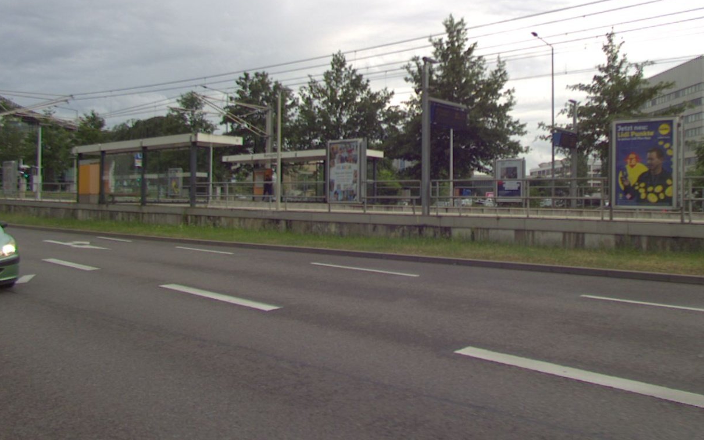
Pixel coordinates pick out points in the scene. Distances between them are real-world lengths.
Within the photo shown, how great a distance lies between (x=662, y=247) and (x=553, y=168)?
89.3ft

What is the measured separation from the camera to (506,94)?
41.0m

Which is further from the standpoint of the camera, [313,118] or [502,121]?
[313,118]

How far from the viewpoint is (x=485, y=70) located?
4326 cm

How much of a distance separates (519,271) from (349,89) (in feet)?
133

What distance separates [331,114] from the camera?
46.7m

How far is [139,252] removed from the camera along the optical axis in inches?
642

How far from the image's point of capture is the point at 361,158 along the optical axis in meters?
16.9

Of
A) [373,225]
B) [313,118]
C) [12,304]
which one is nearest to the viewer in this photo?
[12,304]

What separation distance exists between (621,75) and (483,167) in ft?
43.9

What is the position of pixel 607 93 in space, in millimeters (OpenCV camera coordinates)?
(15054, -7214, 32364)

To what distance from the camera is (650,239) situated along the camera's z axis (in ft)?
37.0

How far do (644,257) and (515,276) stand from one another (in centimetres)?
282

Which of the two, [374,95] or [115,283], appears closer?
[115,283]

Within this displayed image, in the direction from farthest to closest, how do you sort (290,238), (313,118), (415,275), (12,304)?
(313,118), (290,238), (415,275), (12,304)

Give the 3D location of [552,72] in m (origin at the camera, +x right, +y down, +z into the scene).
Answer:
(13.39, -9.56, 37.02)

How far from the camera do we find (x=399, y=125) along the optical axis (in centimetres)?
4927

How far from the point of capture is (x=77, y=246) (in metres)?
18.7

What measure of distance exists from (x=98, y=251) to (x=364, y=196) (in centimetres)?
734

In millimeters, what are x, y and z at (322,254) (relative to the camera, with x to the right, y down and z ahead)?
(-671, 792, 14015)

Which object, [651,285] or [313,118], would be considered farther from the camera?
[313,118]

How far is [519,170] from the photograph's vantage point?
2424cm

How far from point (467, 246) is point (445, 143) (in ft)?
89.9
